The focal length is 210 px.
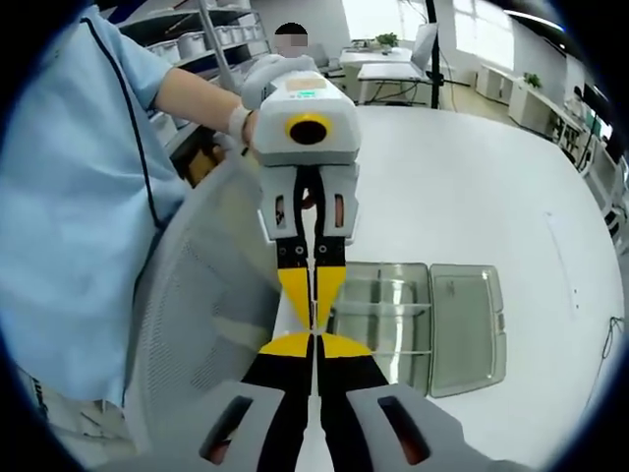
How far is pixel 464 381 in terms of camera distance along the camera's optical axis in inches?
5.95

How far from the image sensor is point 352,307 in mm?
260

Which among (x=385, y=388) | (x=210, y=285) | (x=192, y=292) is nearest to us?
(x=385, y=388)

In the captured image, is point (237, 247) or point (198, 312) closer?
point (198, 312)

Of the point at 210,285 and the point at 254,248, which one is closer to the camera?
the point at 210,285

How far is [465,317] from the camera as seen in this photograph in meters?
0.195

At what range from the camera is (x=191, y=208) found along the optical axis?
0.230 metres

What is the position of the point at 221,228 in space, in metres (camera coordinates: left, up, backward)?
(0.133, 0.018, -0.274)

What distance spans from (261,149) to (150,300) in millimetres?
204

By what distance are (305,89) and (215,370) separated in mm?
324

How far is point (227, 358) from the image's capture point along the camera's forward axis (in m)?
0.246

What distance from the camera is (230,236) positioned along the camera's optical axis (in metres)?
0.287

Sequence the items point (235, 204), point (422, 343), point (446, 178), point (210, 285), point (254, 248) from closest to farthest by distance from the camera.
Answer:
point (422, 343) → point (210, 285) → point (235, 204) → point (254, 248) → point (446, 178)

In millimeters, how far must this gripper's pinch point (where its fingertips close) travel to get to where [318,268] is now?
46

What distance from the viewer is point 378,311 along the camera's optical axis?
0.249 meters

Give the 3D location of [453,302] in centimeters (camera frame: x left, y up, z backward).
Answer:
(-17.0, -7.5, -20.7)

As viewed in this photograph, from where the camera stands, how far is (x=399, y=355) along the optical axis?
0.693 ft

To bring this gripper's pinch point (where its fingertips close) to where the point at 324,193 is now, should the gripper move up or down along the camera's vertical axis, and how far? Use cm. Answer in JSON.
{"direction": "up", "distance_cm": 9.8}

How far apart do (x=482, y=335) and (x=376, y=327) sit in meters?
0.143

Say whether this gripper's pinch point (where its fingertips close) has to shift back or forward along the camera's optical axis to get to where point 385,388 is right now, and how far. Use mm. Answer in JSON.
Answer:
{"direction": "back", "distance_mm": 72}

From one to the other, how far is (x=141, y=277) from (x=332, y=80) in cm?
405.7

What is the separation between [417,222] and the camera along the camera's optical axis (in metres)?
0.310

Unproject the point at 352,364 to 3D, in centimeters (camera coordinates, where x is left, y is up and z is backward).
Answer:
(-1.5, -5.1, -7.4)

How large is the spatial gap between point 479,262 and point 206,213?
15.93 inches

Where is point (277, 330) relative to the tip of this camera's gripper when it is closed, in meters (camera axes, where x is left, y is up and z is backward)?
(0.055, -0.060, -0.135)

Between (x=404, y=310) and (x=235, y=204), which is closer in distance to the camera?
(x=404, y=310)

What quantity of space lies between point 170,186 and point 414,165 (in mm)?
441
